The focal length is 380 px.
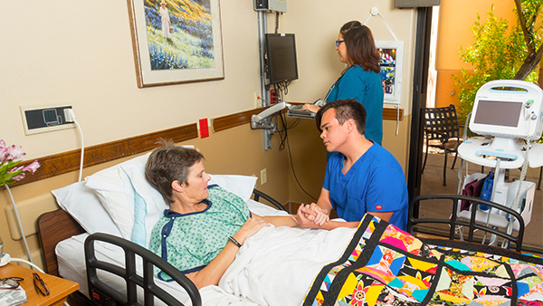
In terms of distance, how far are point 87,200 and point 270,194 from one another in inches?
66.1

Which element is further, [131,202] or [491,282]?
[131,202]

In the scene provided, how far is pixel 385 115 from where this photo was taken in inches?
108

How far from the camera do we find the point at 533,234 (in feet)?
9.00

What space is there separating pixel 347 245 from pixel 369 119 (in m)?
1.27

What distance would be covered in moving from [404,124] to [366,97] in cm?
50

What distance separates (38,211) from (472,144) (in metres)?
2.12

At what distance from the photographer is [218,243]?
4.94 ft

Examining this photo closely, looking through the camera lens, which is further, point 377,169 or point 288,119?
point 288,119

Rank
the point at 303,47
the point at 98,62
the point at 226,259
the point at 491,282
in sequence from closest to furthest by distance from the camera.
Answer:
the point at 491,282 < the point at 226,259 < the point at 98,62 < the point at 303,47

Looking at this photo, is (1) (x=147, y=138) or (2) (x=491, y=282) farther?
(1) (x=147, y=138)

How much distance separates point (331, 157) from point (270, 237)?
1.93 ft

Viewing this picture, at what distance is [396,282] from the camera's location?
116cm

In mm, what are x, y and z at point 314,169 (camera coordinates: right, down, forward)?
(361, 141, 3188)

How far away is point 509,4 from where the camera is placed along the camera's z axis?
2947mm

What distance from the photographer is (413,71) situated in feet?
8.60

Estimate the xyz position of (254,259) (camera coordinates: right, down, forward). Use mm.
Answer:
(-59, 377, 1345)

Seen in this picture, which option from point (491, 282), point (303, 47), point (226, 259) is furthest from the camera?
point (303, 47)

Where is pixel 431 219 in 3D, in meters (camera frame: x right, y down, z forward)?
(0.69, 0.29, 1.64)

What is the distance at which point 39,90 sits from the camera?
4.95 ft

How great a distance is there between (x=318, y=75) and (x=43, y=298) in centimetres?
238

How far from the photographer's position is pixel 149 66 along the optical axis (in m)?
1.94

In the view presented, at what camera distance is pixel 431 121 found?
3.43 m
